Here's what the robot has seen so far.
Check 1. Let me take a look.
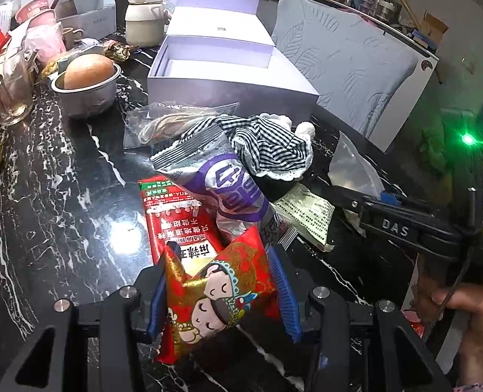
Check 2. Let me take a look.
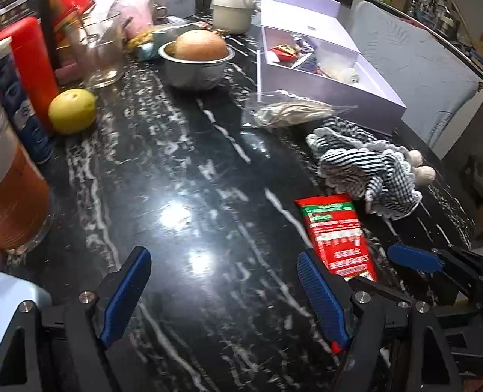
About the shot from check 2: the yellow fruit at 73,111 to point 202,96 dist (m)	0.165
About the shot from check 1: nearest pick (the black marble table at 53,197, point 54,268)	point 54,268
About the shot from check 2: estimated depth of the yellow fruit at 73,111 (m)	0.180
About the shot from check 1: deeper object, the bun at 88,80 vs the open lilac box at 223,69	open lilac box
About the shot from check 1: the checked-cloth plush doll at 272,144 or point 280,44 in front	checked-cloth plush doll at 272,144
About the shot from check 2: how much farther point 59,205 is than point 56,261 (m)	0.028
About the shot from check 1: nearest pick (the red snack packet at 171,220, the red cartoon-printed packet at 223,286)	red cartoon-printed packet
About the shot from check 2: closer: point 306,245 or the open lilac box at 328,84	point 306,245
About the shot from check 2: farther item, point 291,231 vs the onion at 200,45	onion at 200,45
